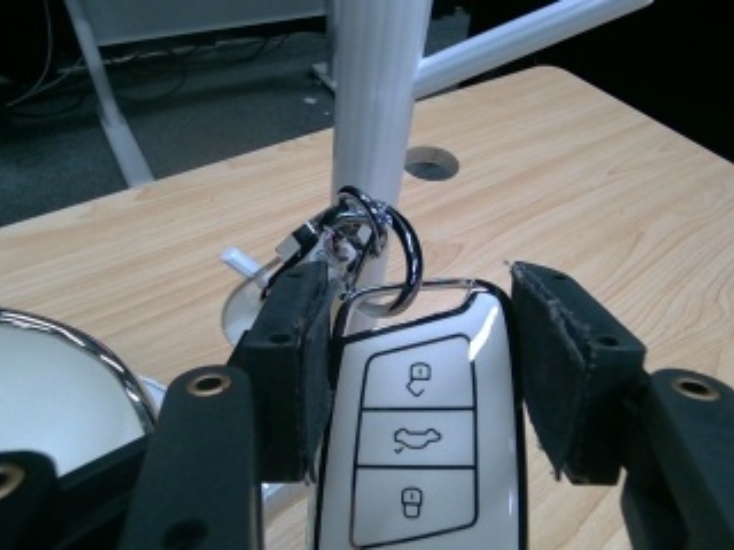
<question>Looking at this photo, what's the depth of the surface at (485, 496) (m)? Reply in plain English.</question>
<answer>The camera sees the surface at (485, 496) at a depth of 0.079 m.</answer>
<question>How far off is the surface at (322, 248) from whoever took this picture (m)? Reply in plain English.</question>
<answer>The distance from the camera to the surface at (322, 248) is 0.110 m.</answer>
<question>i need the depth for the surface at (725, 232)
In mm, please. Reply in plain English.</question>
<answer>From where the picture was taken, the surface at (725, 232) is about 382 mm away.</answer>
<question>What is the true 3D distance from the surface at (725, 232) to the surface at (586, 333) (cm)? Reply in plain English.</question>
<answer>Measured point to point, the surface at (725, 232) and the surface at (586, 333) are 39.6 cm apart.</answer>
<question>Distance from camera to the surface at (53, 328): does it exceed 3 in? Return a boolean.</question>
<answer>True</answer>
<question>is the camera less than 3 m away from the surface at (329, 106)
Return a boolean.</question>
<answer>True</answer>
